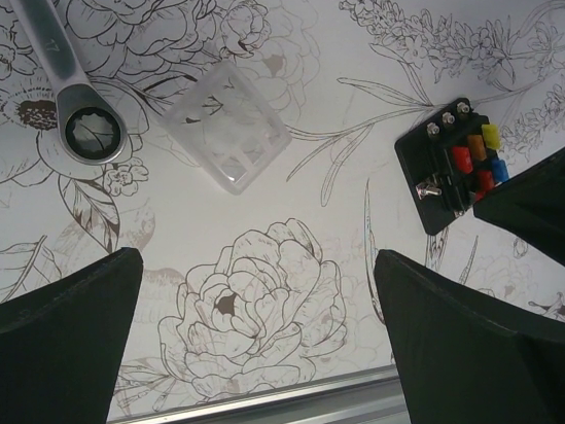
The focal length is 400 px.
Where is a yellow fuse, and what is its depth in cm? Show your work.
Position in the image: (474, 140)
Opposite edges: (474, 135), (479, 159)
Span in the image = sqrt((479 - 474)^2 + (159 - 135)^2) = 25 px
Physical span: about 1.8 cm
Depth = focal length * physical span / span in the image = 400 * 1.8 / 25 = 28.8 cm
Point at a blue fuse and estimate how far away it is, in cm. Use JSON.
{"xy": [498, 168], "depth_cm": 29.6}
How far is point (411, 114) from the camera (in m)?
0.29
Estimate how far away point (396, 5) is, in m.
0.26
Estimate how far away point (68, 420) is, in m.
0.10
